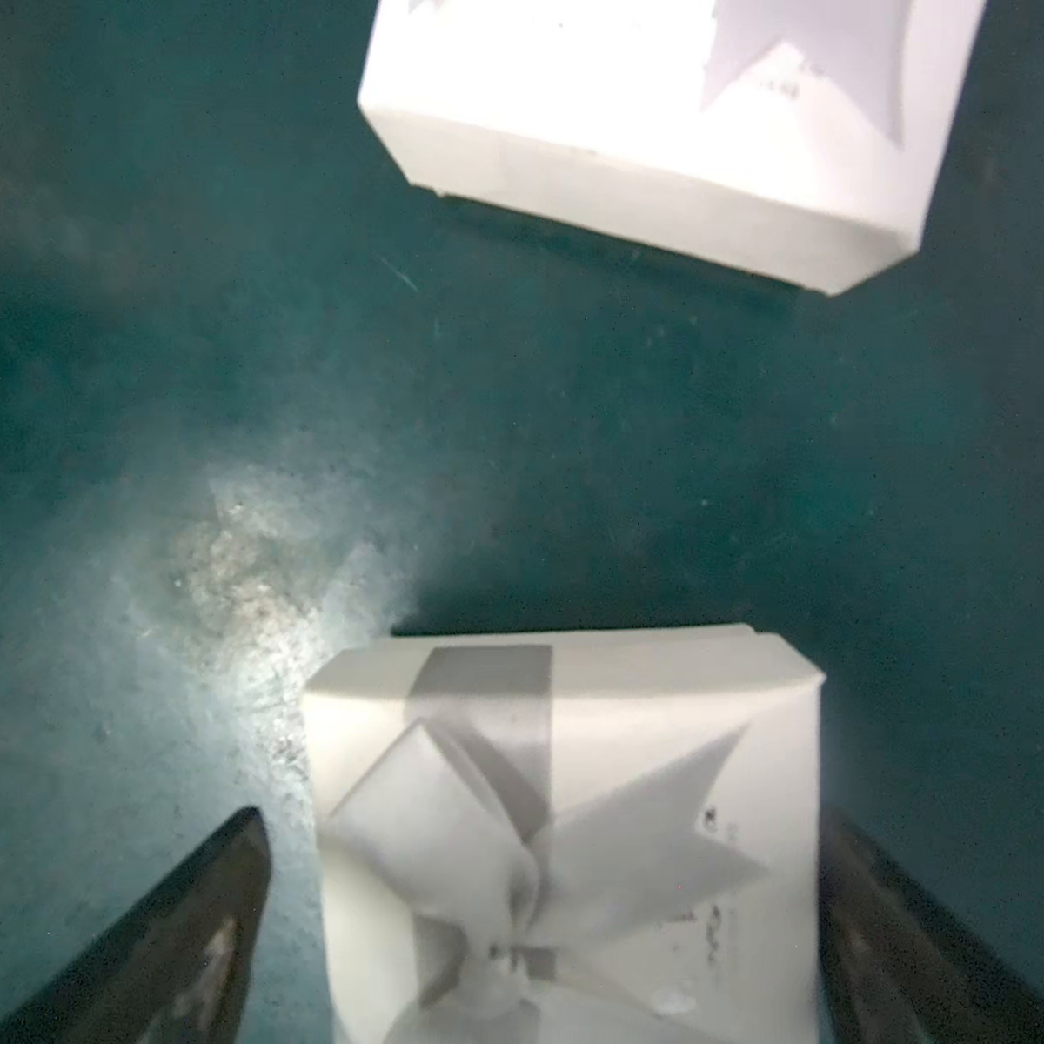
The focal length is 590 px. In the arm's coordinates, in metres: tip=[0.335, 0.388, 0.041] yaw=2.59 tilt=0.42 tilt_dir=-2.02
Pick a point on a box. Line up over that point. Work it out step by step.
Box: at (591, 723)
Where the gripper would land: (526, 845)
Error right in the image ≈ 0.009 m
Error up in the image ≈ 0.025 m
Image right, in the arm's axes = (cos(yaw), sin(yaw)) = (cos(2.59), sin(2.59)) = (-0.852, 0.524)
Image up, in the arm's axes = (-sin(yaw), cos(yaw)) = (-0.524, -0.852)
Move = error right × image right + error up × image up = 0.009 × (-0.852, 0.524) + 0.025 × (-0.524, -0.852) = (-0.021, -0.017) m
Target = tip + move = (0.335, 0.388) + (-0.021, -0.017) = (0.314, 0.371) m
Distance to move = √((-0.021)² + (-0.017)²) = 0.027 m
Lined up already (within 0.02 m)? 0.027 ≥ 0.02, so no
